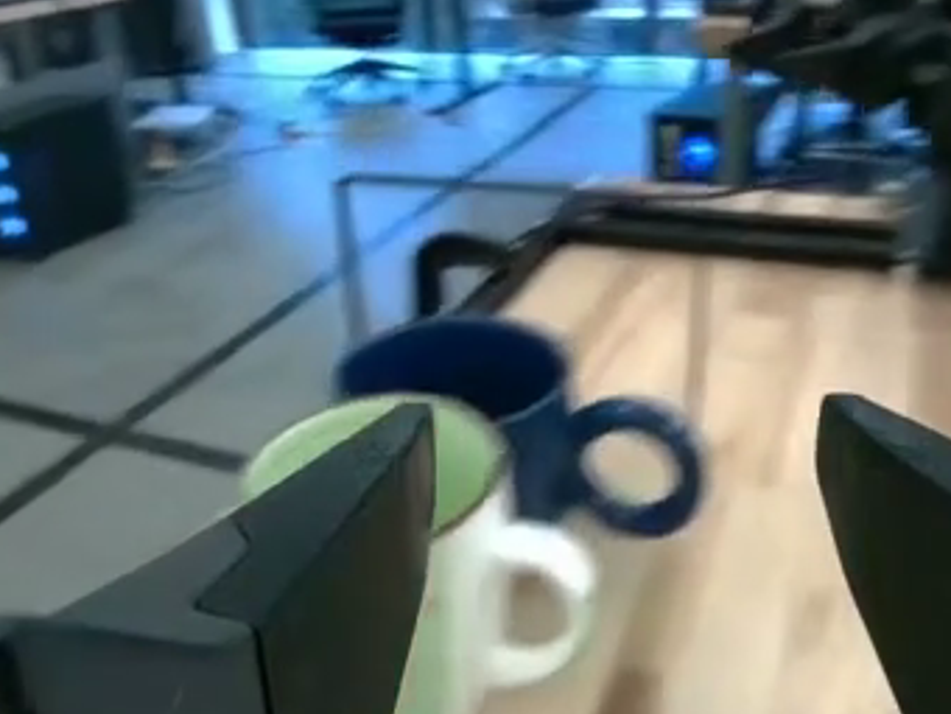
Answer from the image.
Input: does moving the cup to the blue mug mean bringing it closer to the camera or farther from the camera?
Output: farther
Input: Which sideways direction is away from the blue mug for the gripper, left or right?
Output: right
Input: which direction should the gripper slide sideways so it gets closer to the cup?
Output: left
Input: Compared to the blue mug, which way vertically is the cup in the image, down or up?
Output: down
